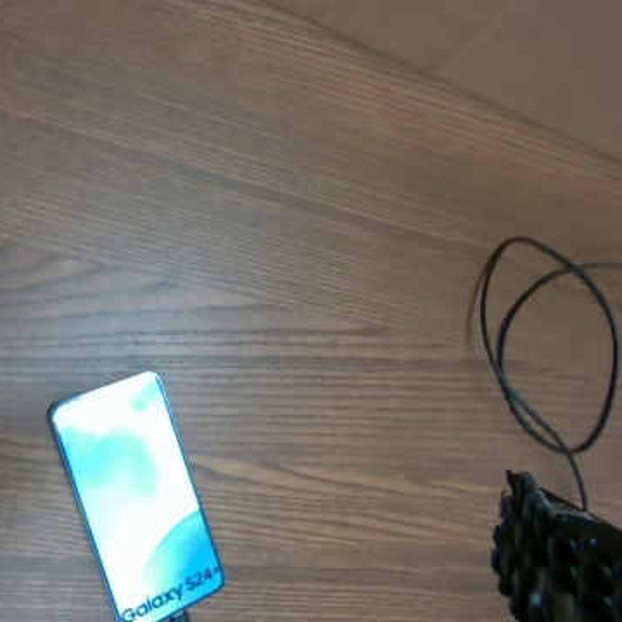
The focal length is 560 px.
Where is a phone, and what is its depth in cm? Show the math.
Position in the image: (113, 424)
Opposite edges: (84, 519), (192, 483)
Size in pixels = sqrt((192 - 84)^2 + (519 - 483)^2) = 114 px
Physical size: about 7.4 cm
Depth = focal length * physical size / size in pixels = 560 * 7.4 / 114 = 36.4 cm
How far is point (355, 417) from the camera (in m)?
0.456
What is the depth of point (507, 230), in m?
0.554
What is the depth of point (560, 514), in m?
0.079
